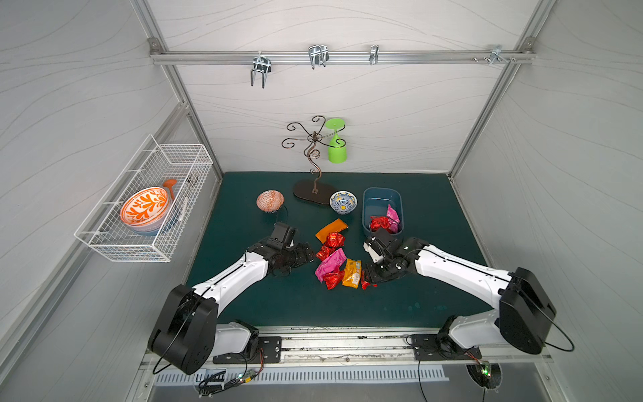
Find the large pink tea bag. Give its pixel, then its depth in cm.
(336, 259), 90.7 cm
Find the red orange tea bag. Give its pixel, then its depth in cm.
(334, 239), 96.8 cm
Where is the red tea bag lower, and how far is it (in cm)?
(334, 278), 86.5 cm
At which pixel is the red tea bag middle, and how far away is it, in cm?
(325, 251), 93.8 cm
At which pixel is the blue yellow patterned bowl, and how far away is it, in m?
(343, 202), 1.121 m
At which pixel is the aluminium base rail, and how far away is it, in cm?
(356, 346), 76.7 cm
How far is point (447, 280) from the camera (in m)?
0.534
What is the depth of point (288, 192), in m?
1.158
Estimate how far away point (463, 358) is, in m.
0.736
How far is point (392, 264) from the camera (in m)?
0.624
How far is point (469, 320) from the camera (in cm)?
59.8
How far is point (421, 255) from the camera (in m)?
0.578
